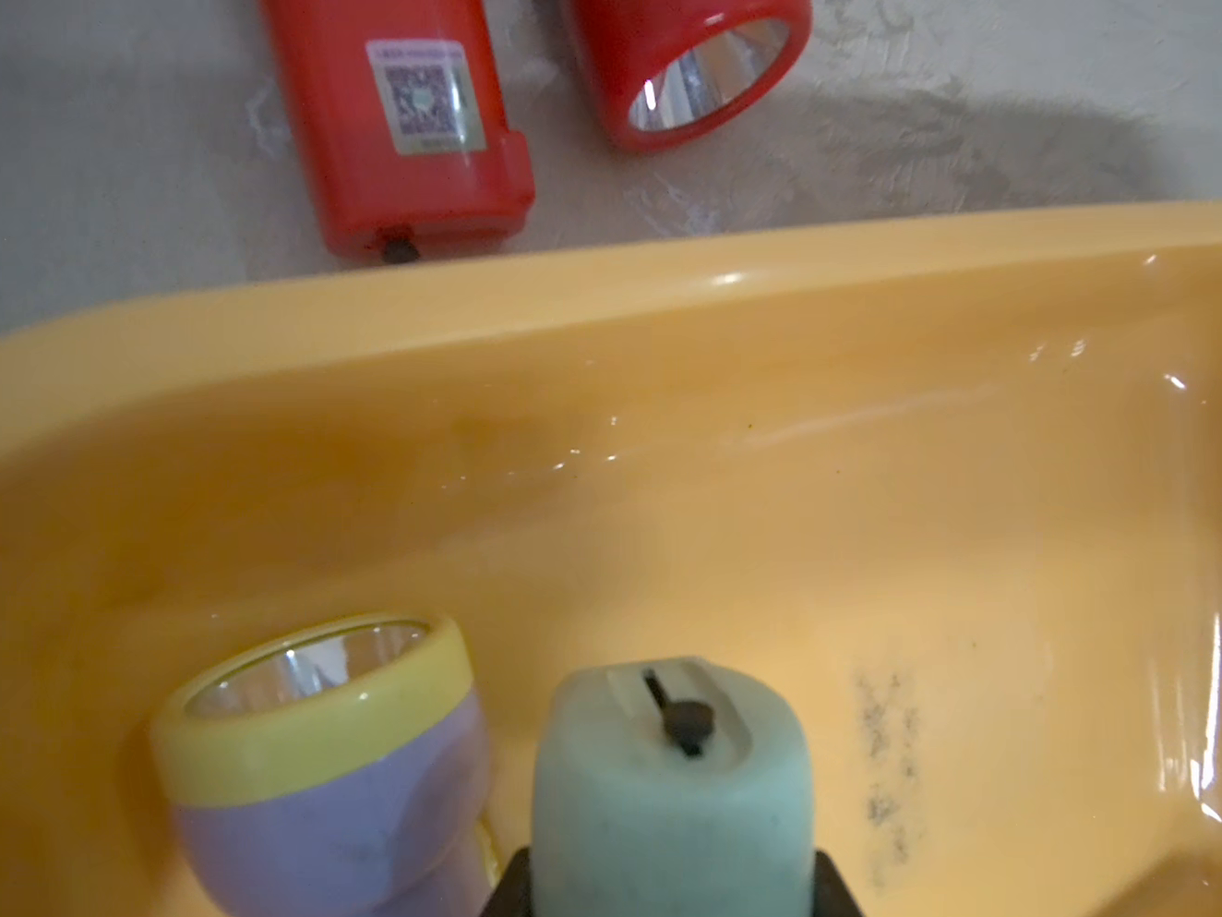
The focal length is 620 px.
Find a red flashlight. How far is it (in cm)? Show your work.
Position in the image: (418, 167)
Opposite edges: (297, 141), (500, 90)
Size in the image = √((500 - 297)² + (141 - 90)²) = 209 px
Real size ≈ 3.7 cm
Distance = focal length · real size / size in the image = 620 · 3.7 / 209 = 11.0 cm
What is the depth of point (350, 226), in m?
0.11
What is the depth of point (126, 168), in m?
0.11
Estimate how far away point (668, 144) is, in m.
0.14
